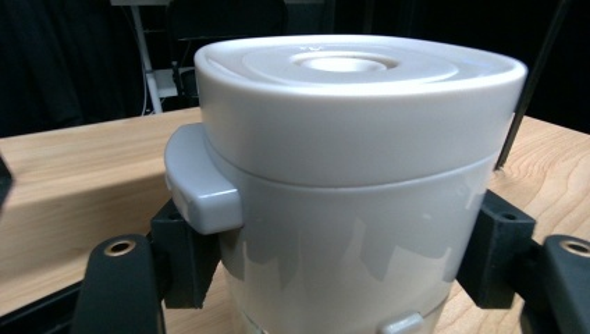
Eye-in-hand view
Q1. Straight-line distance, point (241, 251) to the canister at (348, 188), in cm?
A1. 3.0 cm

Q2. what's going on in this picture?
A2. a glossy white container with a lid is between two black gripper fingers, over a light wooden table with a dark background behind it.

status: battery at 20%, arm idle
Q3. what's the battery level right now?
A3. it's at 20%

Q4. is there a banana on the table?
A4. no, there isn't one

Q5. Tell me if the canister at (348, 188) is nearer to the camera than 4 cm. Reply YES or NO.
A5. NO

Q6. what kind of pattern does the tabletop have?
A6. it has a light wood grain pattern.

